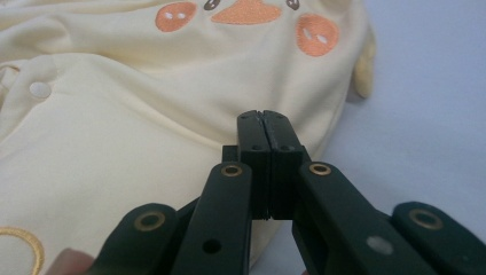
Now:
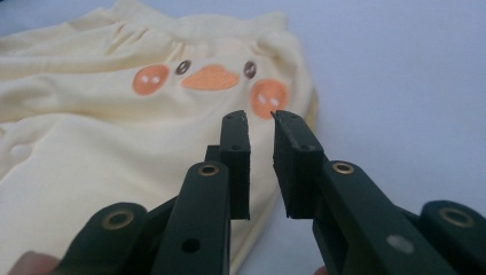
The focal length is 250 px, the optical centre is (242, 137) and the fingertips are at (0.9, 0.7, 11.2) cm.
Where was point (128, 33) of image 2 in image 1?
out of view
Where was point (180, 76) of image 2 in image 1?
[210, 11]
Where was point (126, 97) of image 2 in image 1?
[148, 34]
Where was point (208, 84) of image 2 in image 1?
[244, 17]
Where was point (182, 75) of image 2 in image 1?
[212, 10]
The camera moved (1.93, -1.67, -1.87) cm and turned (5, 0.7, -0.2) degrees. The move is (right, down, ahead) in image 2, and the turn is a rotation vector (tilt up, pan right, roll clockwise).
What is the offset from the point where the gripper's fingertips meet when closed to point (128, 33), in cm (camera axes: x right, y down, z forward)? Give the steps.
Match in image 1: out of view, so can't triangulate
Depth by eye ≈ 21.4 cm
Right of the camera = (x - centre x) × depth / focal length = (128 - 242) × 21.4 / 250 = -9.8 cm
Down from the camera = (y - centre y) × depth / focal length = (33 - 137) × 21.4 / 250 = -8.9 cm
Offset = (right, down, depth) - fingertips = (-9.8, -8.9, 21.4) - (0.9, 0.7, 11.2) = (-10.7, -9.6, 10.2) cm
Between the fingers? no
